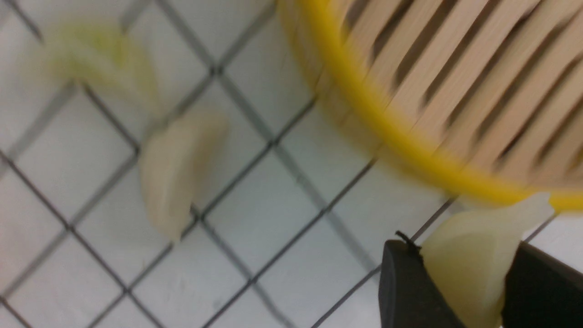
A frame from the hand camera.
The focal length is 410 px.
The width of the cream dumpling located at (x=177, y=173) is 3.0 cm.
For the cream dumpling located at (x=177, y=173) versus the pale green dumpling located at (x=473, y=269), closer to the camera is the pale green dumpling.
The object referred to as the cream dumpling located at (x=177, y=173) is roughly 5.9 cm long.
